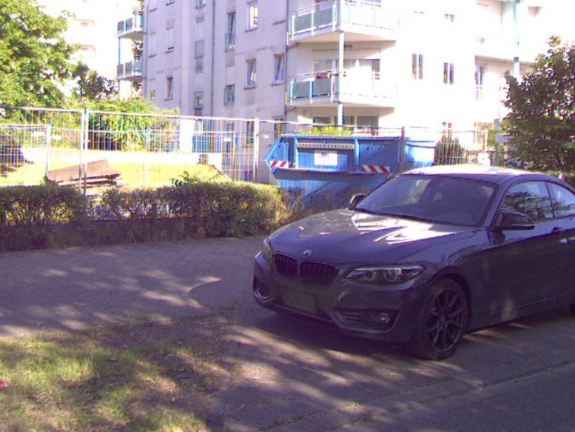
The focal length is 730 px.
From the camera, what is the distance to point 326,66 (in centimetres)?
3279

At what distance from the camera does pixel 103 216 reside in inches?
439

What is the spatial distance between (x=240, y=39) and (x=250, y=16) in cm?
119

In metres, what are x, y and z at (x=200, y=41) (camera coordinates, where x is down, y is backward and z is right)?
(-9.37, -40.08, -4.91)

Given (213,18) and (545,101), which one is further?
(213,18)

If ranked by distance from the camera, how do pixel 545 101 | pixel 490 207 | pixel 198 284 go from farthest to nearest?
pixel 545 101 → pixel 198 284 → pixel 490 207

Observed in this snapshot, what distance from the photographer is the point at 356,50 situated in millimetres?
32297

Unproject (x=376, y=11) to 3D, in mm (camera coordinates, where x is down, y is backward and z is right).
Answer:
(-8187, -30721, 3625)

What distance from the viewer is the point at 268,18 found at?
34040mm

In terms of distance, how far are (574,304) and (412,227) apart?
257cm

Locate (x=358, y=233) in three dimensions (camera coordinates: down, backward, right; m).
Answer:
(0.13, -6.14, 0.56)

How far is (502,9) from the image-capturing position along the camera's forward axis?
37247 millimetres

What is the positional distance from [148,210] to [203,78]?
29.6 metres

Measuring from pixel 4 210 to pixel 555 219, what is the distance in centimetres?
676

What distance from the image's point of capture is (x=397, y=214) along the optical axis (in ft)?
22.1

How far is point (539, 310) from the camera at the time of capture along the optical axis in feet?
25.8

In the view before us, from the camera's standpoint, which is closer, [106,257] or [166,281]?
[166,281]

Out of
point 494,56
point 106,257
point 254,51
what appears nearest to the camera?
point 106,257

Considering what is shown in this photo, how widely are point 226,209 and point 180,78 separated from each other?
1211 inches

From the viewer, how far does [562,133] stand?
2289 cm

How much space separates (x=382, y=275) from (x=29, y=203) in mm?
5910

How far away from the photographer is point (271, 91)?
112 ft

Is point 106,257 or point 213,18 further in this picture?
point 213,18
